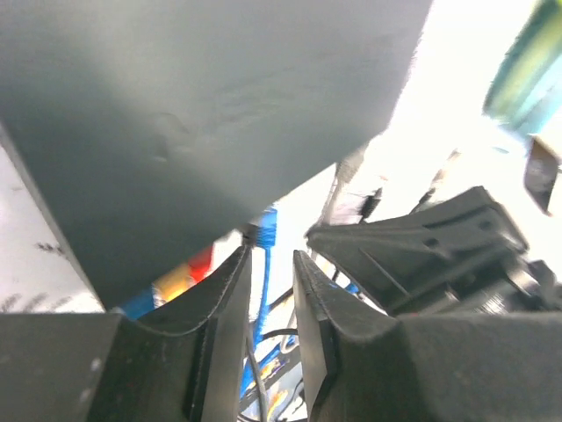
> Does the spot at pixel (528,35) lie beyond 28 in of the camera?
No.
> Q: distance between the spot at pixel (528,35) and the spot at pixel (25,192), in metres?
Somewhere around 0.52 m.
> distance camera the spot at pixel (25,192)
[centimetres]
Roughly 9 cm.
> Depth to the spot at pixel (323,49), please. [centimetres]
The depth is 10 cm.
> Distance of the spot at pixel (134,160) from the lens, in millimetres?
Close to 71 mm.
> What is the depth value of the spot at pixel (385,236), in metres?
0.24 m from the camera.
